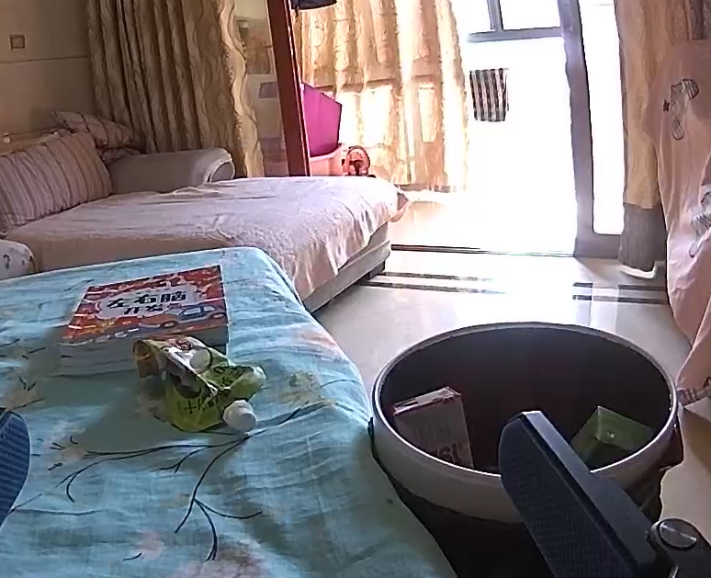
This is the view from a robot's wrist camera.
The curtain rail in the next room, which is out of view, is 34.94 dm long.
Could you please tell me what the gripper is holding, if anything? The gripper doesn't appear to be holding anything.
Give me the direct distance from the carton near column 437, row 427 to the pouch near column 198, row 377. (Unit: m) 0.18 m
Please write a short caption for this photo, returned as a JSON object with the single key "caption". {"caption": "A gripper reaches into a sunlit room with a floral-covered surface and a round bin"}
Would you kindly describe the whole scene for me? This is a bright indoor room with sunlight coming through a glass door between patterned curtains. In the foreground, a blue floral cloth has books and a crumpled green pouch with a white cap on it, next to a round bin with boxes inside. Behind them is a sofa or bed with a pale pink cover and striped cushions.
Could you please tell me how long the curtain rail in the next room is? The curtain rail in the next room is 34.94 dm long.
